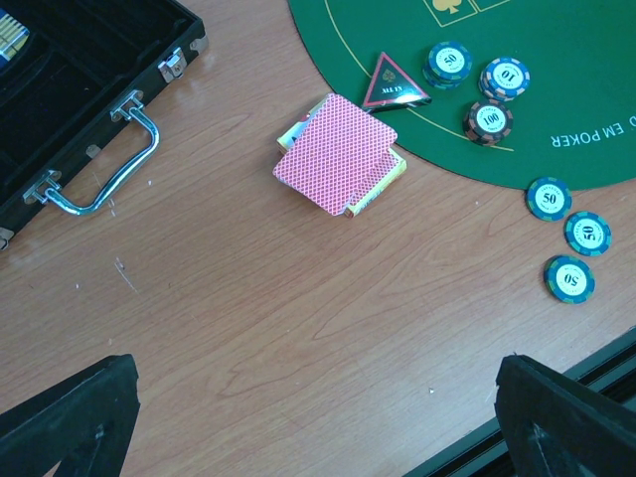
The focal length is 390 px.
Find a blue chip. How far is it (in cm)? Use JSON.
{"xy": [588, 233], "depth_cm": 33.5}
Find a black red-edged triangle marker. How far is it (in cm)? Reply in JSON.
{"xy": [392, 89], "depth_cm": 35.1}
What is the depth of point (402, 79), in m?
0.354
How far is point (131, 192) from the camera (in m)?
0.336
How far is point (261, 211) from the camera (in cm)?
33.6
